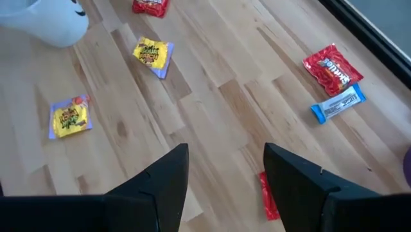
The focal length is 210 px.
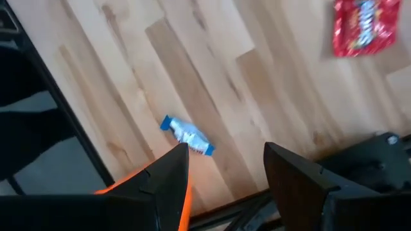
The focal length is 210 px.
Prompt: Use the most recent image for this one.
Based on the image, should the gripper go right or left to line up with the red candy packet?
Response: right

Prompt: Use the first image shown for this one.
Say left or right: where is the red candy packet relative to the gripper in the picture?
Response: right

